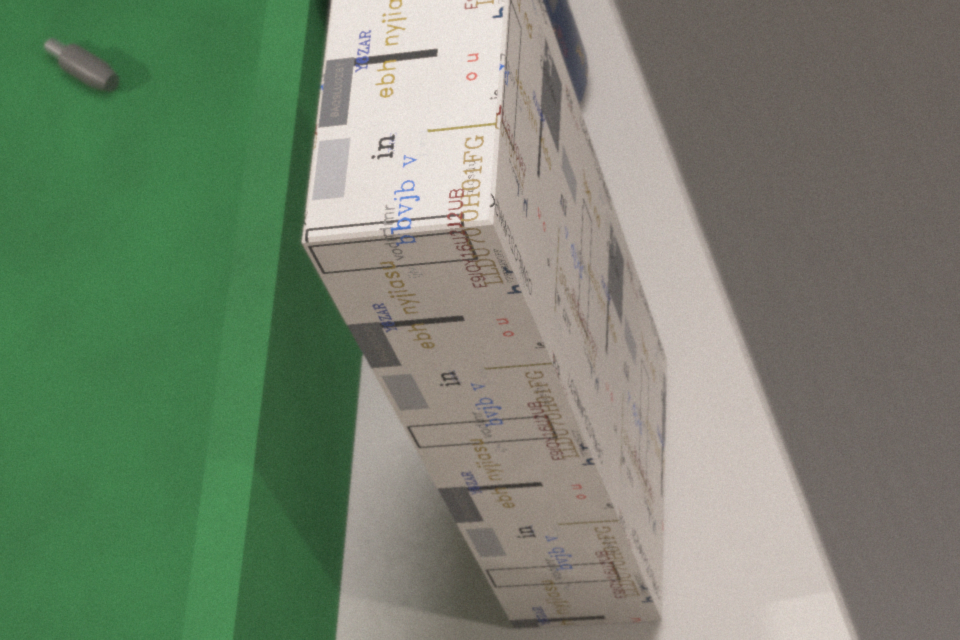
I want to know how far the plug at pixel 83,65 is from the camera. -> Approximately 77 cm.
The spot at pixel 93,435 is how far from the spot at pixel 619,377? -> Approximately 19 cm.
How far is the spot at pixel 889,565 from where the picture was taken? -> Approximately 160 cm.
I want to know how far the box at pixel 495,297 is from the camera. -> Approximately 49 cm.
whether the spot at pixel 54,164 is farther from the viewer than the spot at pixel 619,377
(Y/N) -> Y.
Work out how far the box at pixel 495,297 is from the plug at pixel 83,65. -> Approximately 32 cm.
